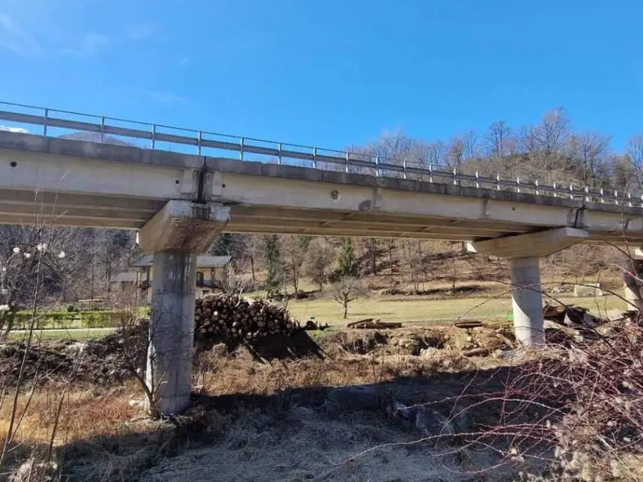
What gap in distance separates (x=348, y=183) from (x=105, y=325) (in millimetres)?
15339

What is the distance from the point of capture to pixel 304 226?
58.2 feet

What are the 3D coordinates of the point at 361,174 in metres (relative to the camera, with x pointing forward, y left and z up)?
(14.95, -1.33, 2.22)

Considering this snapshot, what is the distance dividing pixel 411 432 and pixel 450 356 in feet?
25.9

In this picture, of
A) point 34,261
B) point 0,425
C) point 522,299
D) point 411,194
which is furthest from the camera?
point 522,299

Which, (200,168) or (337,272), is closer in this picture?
(200,168)

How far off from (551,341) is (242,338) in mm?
15991

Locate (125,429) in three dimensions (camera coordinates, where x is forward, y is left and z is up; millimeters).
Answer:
(11251, 4977, -4793)

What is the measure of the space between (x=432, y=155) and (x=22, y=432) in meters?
62.9

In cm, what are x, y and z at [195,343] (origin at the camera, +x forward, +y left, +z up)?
(1780, 504, -409)

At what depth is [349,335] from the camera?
20.9 m

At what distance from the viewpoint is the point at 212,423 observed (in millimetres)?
11847

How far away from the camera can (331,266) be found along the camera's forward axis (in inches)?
2219

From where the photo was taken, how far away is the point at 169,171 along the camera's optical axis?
1211cm

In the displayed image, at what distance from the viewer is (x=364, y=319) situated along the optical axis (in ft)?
85.3

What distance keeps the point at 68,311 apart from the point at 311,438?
2291 centimetres

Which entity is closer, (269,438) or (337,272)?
(269,438)

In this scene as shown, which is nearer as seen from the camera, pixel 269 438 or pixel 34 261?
pixel 34 261

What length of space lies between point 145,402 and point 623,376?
12.9 metres

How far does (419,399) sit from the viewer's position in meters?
13.4

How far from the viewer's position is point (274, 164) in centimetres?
1351

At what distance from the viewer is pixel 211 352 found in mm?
17412

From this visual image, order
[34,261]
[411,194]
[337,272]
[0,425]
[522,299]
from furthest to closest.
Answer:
[337,272] → [522,299] → [411,194] → [0,425] → [34,261]
